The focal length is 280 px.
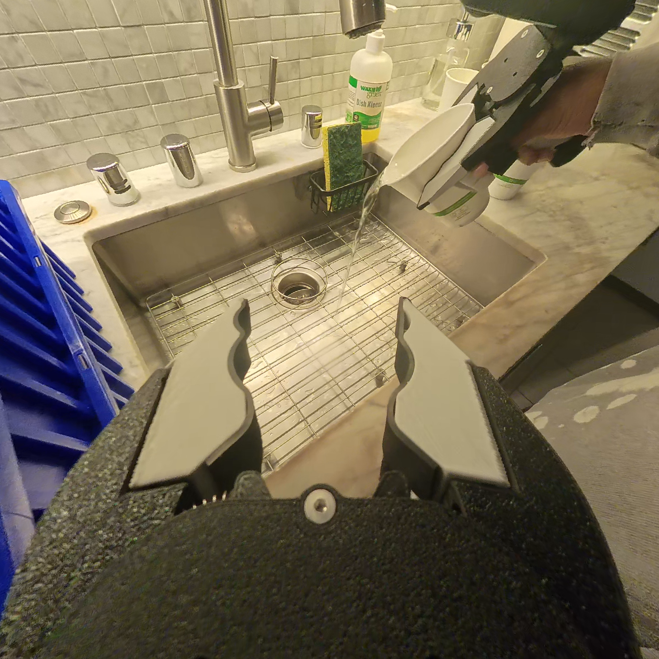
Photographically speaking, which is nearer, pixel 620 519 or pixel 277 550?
pixel 277 550

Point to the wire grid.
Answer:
(321,338)

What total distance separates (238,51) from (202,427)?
24.64 inches

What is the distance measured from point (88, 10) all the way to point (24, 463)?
530 millimetres

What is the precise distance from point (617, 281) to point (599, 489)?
219.8 centimetres

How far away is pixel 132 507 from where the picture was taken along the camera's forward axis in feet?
0.180

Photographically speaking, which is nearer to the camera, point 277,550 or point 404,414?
point 277,550

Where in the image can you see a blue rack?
(46, 321)

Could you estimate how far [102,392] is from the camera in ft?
0.591

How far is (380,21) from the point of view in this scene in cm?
26.2

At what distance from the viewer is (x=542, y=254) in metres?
0.448

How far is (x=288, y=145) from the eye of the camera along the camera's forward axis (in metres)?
0.567

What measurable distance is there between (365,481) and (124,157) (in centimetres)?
60.4

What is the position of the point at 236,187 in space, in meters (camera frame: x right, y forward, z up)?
(-0.164, 0.486, 0.249)

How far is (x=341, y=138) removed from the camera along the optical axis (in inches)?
21.16

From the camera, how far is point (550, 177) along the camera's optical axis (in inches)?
22.83

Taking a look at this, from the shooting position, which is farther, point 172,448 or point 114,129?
point 114,129

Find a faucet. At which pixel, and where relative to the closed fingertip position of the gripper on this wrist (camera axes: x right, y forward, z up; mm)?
(235,89), offset (-139, 257, 341)

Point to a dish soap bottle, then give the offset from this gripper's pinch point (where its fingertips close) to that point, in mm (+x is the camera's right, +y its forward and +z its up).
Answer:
[369,82], offset (73, 356, 440)

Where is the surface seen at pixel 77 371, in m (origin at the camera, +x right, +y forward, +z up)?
(-0.171, 0.188, -0.028)

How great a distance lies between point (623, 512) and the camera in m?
0.105
